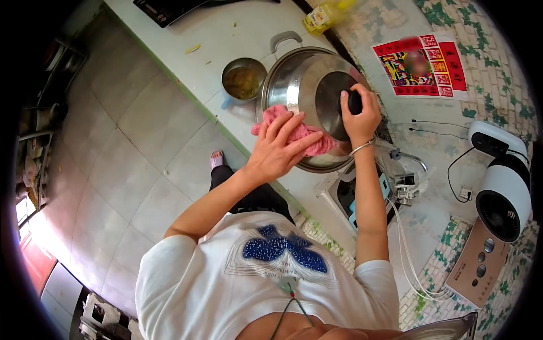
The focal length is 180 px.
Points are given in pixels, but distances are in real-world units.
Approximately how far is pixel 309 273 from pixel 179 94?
132.2cm

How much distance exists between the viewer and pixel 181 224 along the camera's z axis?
0.992 feet

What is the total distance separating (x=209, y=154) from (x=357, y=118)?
112.2cm

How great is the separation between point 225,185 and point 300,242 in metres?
0.179

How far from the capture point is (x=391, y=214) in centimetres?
101.5

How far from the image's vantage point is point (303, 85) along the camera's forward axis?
296 millimetres

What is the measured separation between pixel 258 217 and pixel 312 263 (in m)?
0.196

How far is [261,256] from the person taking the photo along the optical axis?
25.2 centimetres

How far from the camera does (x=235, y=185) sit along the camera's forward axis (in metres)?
0.329

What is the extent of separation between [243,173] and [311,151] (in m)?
0.138

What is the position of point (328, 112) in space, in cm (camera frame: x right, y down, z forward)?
(15.9, -21.8, 51.2)

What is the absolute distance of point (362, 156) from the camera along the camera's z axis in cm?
33.2

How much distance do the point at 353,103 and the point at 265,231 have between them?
29.4 centimetres

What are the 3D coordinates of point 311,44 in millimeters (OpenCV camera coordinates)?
(133, -549, 537)

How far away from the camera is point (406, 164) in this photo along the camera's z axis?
62.1cm

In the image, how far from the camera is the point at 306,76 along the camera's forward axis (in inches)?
11.50

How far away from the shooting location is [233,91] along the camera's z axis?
1.508ft

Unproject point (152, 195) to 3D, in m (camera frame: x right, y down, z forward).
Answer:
(-1.023, 0.119, 1.147)
